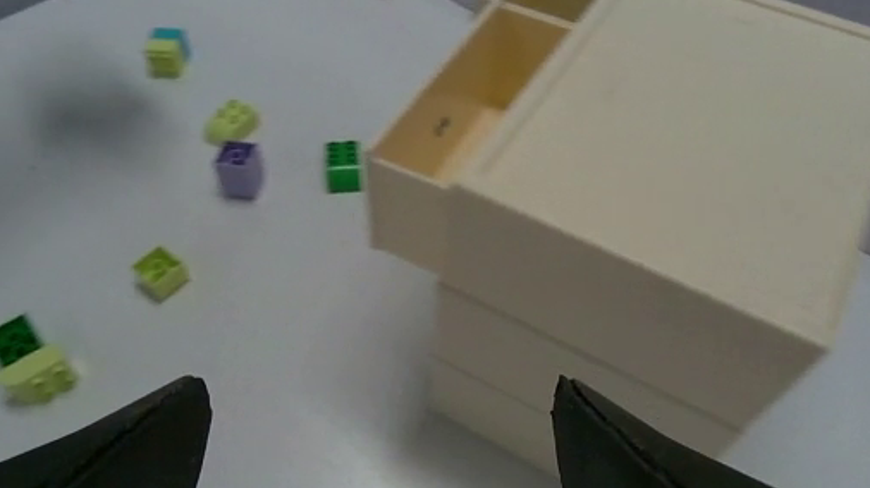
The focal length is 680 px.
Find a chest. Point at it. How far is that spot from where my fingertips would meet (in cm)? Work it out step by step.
Where the fingertips would meet: pixel (381, 394), depth: about 14.9 cm
Chest: pixel (685, 189), depth: about 30.4 cm
Forward = object depth - fingertip depth = 30.4 - 14.9 = 15.5 cm
Right of the fingertips: about 13.1 cm
Down from the fingertips: about -7.5 cm
Straight-line distance = sqrt(forward^2 + right^2 + down^2) = sqrt(15.5^2 + 13.1^2 + (-7.5)^2) = 21.6 cm
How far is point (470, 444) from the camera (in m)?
0.491
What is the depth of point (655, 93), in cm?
34.1
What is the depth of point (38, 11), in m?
0.781
